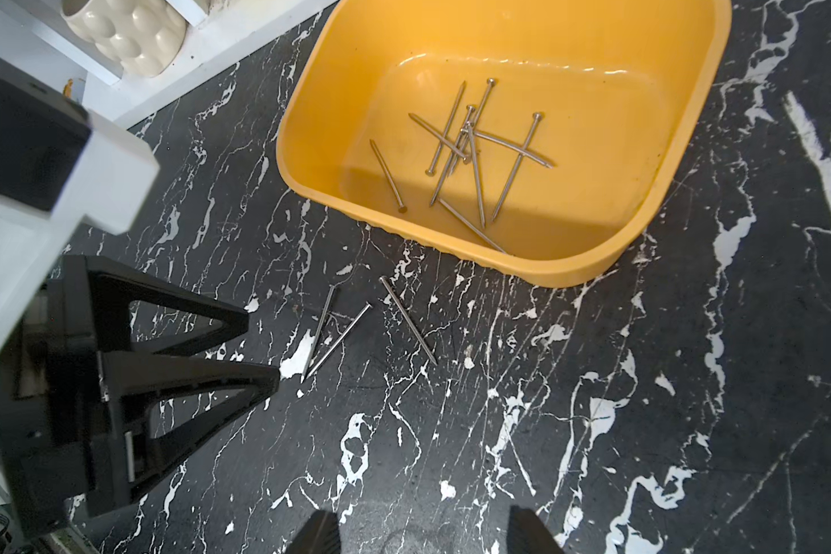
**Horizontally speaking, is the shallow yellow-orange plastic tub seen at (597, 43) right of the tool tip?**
yes

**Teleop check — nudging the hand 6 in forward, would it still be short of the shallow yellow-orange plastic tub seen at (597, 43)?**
yes

